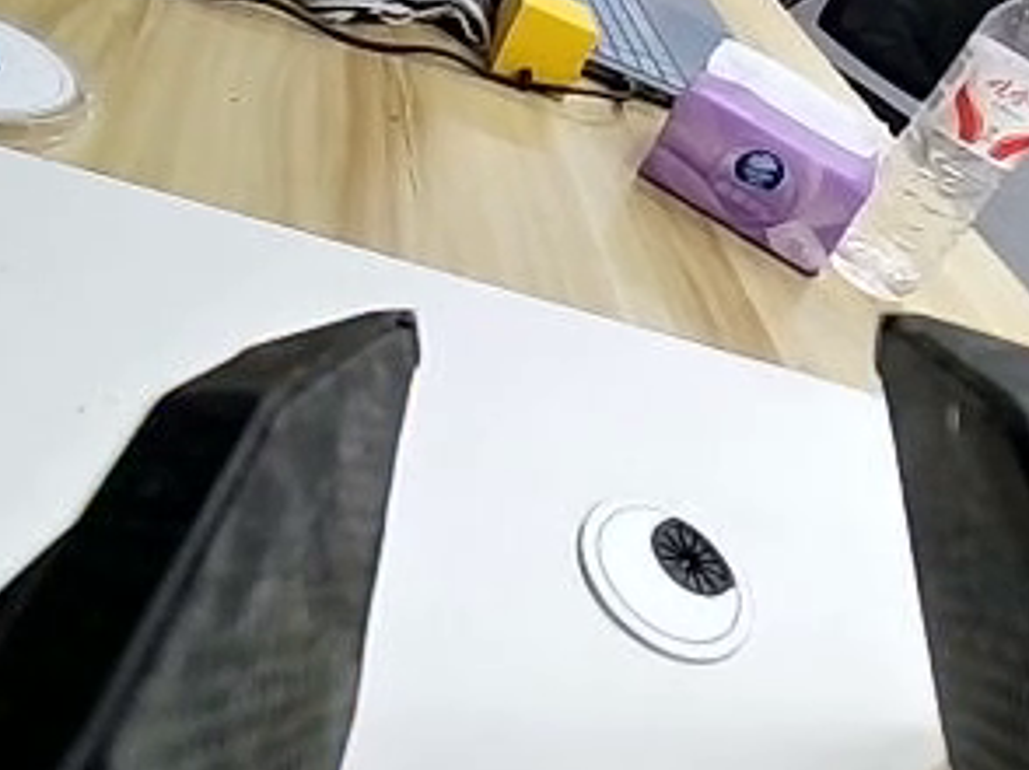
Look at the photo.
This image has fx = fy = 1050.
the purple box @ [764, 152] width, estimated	118 millimetres
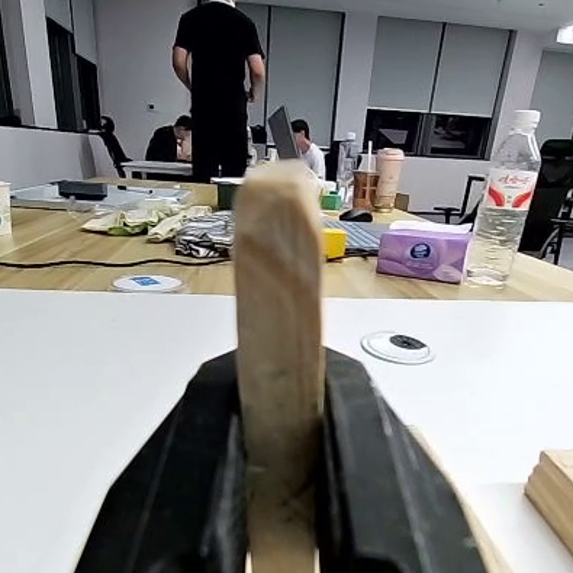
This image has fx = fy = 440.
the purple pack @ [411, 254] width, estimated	63 millimetres
